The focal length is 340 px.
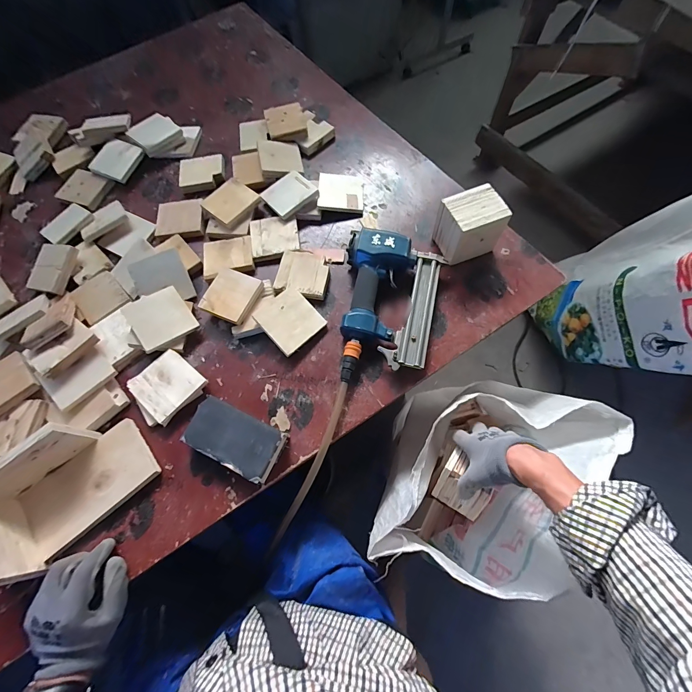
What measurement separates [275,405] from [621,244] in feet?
3.316

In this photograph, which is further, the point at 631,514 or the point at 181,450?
the point at 181,450

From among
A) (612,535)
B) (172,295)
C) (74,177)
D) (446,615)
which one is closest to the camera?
(612,535)

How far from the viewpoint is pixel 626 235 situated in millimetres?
913

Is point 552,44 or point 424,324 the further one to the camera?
point 552,44

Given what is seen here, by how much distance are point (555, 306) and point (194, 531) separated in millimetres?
1097

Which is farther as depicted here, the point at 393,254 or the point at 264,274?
the point at 264,274

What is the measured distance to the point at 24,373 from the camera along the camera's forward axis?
521 mm

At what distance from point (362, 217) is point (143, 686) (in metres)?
0.951

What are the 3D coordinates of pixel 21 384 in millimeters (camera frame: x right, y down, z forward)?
(-488, 59, 512)

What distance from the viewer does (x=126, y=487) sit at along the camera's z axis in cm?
47.5

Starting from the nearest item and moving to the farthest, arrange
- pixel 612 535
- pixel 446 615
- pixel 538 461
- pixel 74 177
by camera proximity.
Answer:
pixel 612 535
pixel 538 461
pixel 74 177
pixel 446 615

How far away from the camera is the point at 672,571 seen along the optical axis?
0.278m

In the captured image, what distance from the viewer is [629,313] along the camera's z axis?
794mm

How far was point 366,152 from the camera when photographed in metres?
0.737

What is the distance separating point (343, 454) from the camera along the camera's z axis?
1.048 m

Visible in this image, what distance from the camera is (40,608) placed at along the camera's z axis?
1.296 feet

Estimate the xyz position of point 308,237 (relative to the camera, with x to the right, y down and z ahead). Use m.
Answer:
(-0.073, -0.212, 0.663)

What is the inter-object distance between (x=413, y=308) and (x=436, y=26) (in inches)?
72.77

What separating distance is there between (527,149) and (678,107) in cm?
50.2

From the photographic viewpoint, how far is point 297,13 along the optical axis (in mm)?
1386

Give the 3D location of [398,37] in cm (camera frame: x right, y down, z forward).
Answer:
(27.7, -162.7, 179.5)

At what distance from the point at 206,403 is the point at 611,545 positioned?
49.3 cm
